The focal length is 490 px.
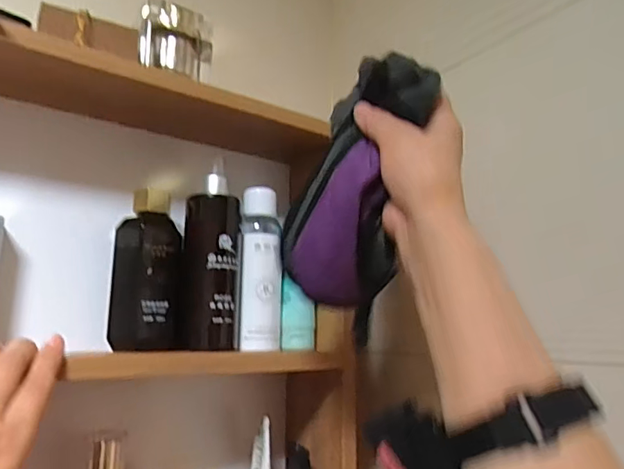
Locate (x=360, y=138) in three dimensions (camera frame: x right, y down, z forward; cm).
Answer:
(3.5, -6.9, 35.4)

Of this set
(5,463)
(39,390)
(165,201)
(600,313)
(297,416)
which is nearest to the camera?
(5,463)

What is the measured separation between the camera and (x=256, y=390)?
55.0 centimetres

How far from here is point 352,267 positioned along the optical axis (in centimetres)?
34.8

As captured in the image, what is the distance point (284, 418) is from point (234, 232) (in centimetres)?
22.2

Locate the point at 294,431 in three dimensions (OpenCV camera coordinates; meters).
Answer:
(-0.019, 0.217, 0.542)

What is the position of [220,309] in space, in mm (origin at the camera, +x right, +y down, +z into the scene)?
(-85, 70, 461)

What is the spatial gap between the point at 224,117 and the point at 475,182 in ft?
0.944

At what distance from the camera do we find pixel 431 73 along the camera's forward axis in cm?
33.8

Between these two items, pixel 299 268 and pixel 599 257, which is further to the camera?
pixel 599 257

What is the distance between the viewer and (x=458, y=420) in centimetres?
25.9

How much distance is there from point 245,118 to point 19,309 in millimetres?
290

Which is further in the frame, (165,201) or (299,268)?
(165,201)

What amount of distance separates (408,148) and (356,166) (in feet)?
0.152

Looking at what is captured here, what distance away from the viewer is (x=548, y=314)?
1.488ft

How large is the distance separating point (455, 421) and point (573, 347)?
0.229 metres

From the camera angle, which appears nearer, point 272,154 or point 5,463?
point 5,463

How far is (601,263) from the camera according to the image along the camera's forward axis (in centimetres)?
41.8

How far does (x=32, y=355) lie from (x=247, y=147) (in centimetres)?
32.1

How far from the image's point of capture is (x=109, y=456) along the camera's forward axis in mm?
406

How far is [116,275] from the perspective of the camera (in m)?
0.447

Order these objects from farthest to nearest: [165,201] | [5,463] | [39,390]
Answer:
[165,201], [39,390], [5,463]

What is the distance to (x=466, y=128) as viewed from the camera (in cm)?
54.8
